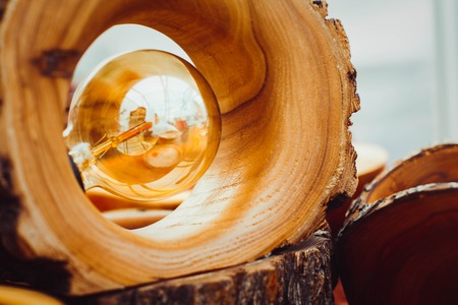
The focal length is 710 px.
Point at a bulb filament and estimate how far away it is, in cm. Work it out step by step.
Pixel: (120, 138)
Endpoints: (92, 153), (151, 122)
Span in the image = sqrt((151 - 92)**2 + (153 - 122)**2) = 67 px
Real span ~ 4.2 cm
Depth = focal length * real span / span in the image = 710 * 4.2 / 67 = 44.5 cm
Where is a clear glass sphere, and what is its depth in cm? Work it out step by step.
Pixel: (142, 125)
Endpoints: (73, 160), (212, 93)
Span in the image = sqrt((212 - 73)**2 + (160 - 93)**2) = 154 px
Real span ~ 9.8 cm
Depth = focal length * real span / span in the image = 710 * 9.8 / 154 = 45.2 cm
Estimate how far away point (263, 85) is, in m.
0.459
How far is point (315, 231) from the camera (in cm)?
45.3
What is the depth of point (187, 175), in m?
0.467
